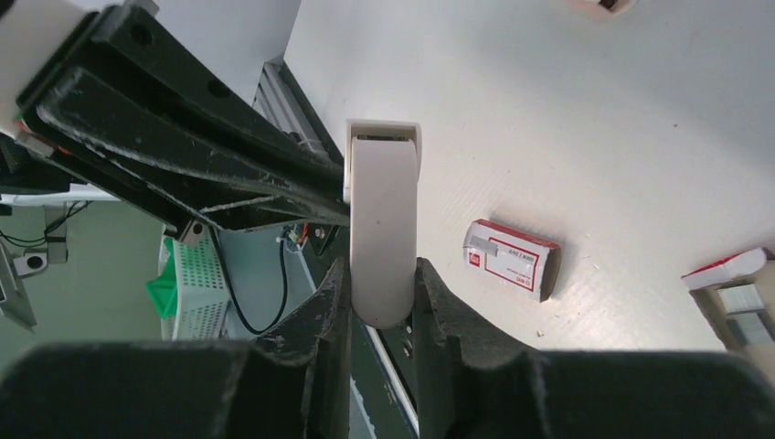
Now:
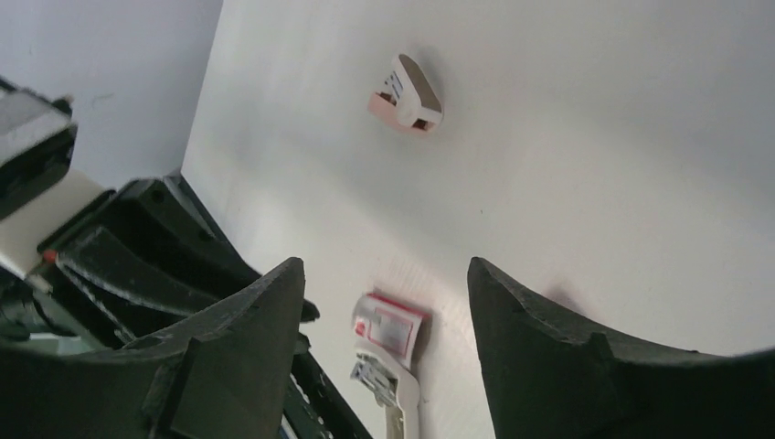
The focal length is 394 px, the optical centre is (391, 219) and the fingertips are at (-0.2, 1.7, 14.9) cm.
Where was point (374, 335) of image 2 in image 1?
[491, 266]
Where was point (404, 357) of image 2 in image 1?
[532, 290]
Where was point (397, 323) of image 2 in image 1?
[517, 256]
